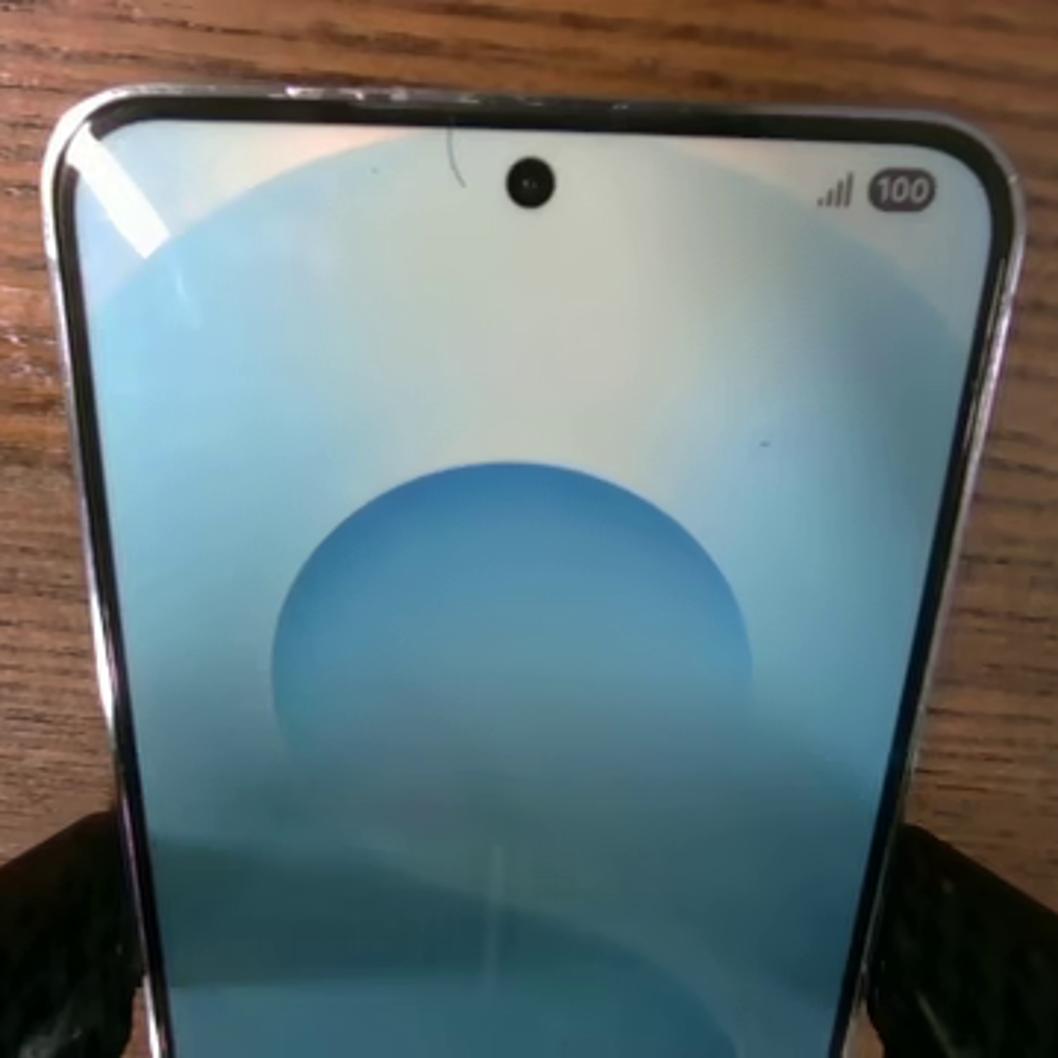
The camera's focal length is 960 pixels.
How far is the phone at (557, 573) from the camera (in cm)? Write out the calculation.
Real span ≈ 7.0 cm
Edge pixels: (89, 573), (947, 573)
Span in pixels = 947 − 89 = 858 px
Distance = focal length × real span ÷ span in pixels = 960 × 7.0 ÷ 858 = 7.8 cm
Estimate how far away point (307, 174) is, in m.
0.068
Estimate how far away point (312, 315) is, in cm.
7.0
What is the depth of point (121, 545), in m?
0.074
